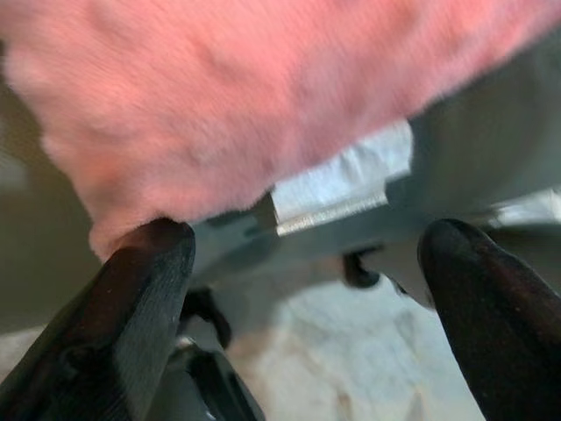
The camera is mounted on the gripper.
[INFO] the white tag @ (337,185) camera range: 129 millimetres.
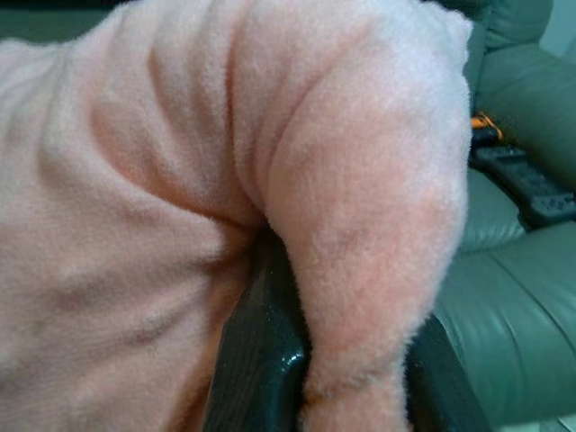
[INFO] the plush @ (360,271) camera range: 55 millimetres.
